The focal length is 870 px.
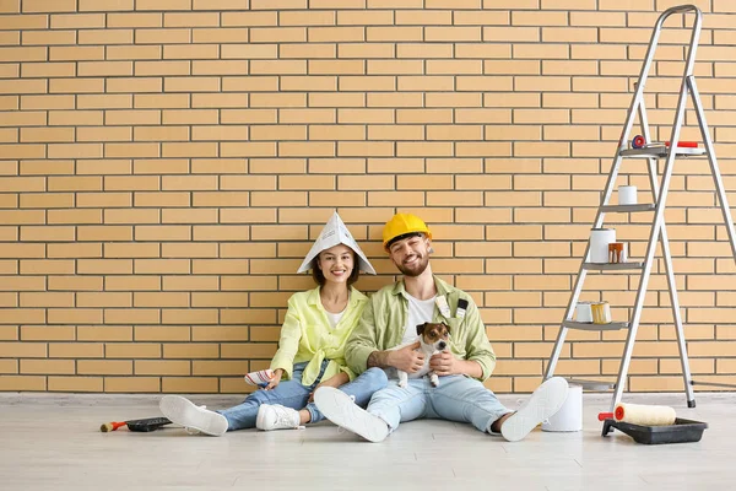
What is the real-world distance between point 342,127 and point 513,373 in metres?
1.47

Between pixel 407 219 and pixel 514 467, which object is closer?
pixel 514 467

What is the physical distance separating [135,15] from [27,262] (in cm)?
133

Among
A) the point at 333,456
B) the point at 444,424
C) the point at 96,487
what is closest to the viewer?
the point at 96,487

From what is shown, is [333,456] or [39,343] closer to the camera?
[333,456]

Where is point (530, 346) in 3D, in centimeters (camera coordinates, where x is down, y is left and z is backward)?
(50, -80, -425)

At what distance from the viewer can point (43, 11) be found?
14.1ft

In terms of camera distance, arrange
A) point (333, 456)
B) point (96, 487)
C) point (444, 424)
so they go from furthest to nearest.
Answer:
point (444, 424) → point (333, 456) → point (96, 487)

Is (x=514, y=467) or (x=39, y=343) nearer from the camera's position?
(x=514, y=467)

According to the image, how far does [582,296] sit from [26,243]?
2.75 metres

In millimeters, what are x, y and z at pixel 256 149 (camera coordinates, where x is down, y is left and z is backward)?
(-474, 546, -4270)

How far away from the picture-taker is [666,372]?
4246 mm

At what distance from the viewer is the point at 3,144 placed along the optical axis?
430cm

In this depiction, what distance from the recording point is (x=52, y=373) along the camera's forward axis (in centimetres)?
427

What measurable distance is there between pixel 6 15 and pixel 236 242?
160cm

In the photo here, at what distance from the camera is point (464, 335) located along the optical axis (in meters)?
3.99

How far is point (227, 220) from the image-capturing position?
4.27 meters

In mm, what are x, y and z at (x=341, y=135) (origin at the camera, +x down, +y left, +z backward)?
(-539, 130, -4266)

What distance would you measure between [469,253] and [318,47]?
4.12 ft

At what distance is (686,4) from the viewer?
4164 millimetres

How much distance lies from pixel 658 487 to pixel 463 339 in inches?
60.2

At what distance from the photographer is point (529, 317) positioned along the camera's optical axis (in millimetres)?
4254

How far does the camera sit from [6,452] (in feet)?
10.2
